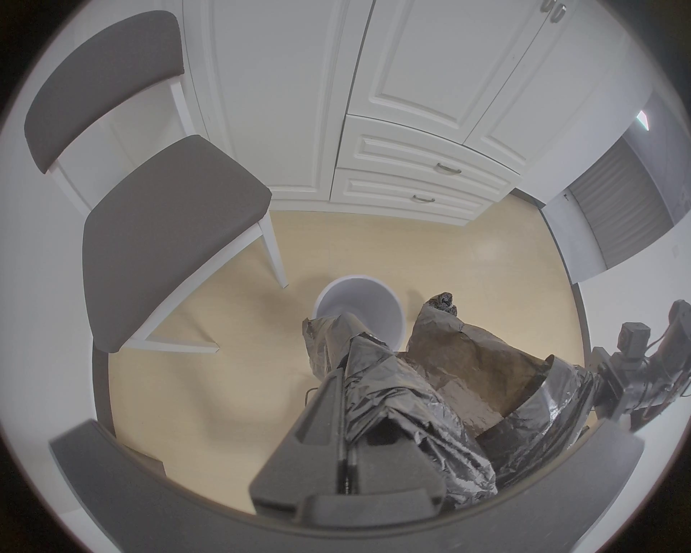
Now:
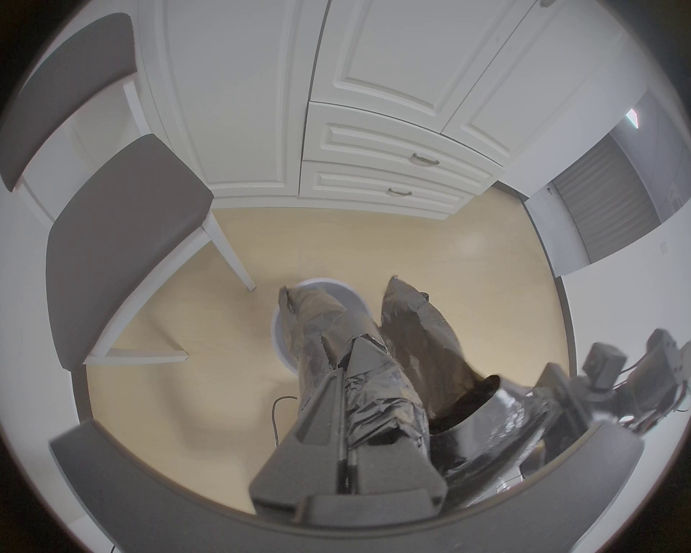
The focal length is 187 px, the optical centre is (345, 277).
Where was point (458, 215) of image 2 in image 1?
[477, 221]
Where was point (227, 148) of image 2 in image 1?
[267, 154]
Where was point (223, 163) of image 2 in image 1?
[261, 168]
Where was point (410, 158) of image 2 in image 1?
[434, 167]
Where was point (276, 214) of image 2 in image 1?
[307, 217]
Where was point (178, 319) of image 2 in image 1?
[211, 313]
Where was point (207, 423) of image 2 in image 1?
[232, 414]
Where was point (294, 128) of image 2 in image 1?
[331, 138]
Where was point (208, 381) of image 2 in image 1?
[238, 373]
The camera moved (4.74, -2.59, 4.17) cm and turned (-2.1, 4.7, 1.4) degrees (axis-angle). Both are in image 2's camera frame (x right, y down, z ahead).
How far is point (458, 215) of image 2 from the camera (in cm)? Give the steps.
In image 1: (477, 221)
Lens distortion: too large to triangulate
Estimated depth ≈ 104.6 cm
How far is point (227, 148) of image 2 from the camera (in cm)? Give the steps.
In image 1: (267, 154)
Lens distortion: too large to triangulate
Estimated depth ≈ 42.1 cm
